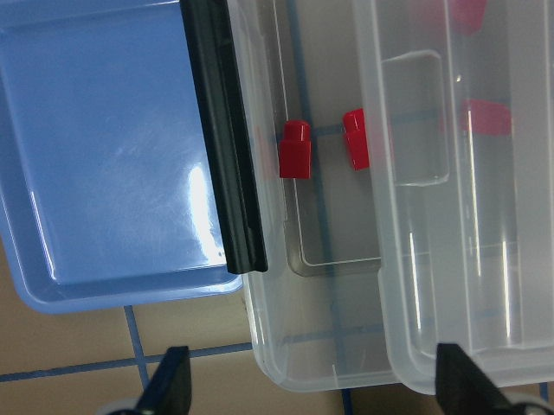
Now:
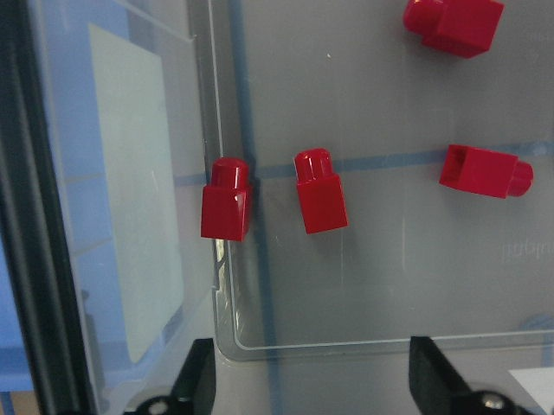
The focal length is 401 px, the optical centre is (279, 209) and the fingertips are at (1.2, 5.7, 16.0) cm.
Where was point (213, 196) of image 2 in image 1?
[286, 146]
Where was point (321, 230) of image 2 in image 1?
[364, 165]
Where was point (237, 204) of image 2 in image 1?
[304, 151]
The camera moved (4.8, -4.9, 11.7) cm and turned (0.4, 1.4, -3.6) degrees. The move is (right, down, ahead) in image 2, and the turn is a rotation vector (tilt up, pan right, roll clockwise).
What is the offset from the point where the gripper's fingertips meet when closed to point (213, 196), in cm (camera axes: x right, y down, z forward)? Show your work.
Match in image 1: (286, 146)
Lens distortion: small
Corrected for the turn = (286, 146) rotated by (-0.4, -1.4, 3.6) degrees = (280, 149)
Shift in x = 280 - 213 = 67 px
Pixels from centre = 280 - 279 = 1 px
Depth = (focal length × move right - pixels from centre × move ahead) / shift = (401 × 4.8 - 1 × 11.7) / 67 = (1924.8 - 11.7) / 67 = 1913.1 / 67 = 28.6 cm
Right of the camera = (x - centre x) × depth / focal length = (213 - 279) × 28.6 / 401 = -4.7 cm
Down from the camera = (y - centre y) × depth / focal length = (196 - 209) × 28.6 / 401 = -0.9 cm
From the fingertips = (right, down, depth) - fingertips = (-4.7, -0.9, 28.6) - (1.2, 5.7, 16.0) = (-5.9, -6.6, 12.6) cm
Between the fingers? no
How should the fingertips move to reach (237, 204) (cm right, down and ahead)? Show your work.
Match in image 1: (304, 151)
Lens distortion: small
Corrected for the turn = (304, 151) rotated by (-0.4, -1.4, 3.6) degrees = (298, 155)
Shift in x = 298 - 237 = 61 px
Pixels from centre = 298 - 279 = 19 px
Depth = (focal length × move right - pixels from centre × move ahead) / shift = (401 × 4.8 - 19 × 11.7) / 61 = (1924.8 - 222.3) / 61 = 1702.5 / 61 = 27.9 cm
Right of the camera = (x - centre x) × depth / focal length = (237 - 279) × 27.9 / 401 = -2.9 cm
Down from the camera = (y - centre y) × depth / focal length = (204 - 209) × 27.9 / 401 = -0.3 cm
From the fingertips = (right, down, depth) - fingertips = (-2.9, -0.3, 27.9) - (1.2, 5.7, 16.0) = (-4.1, -6.0, 11.9) cm
Between the fingers? no
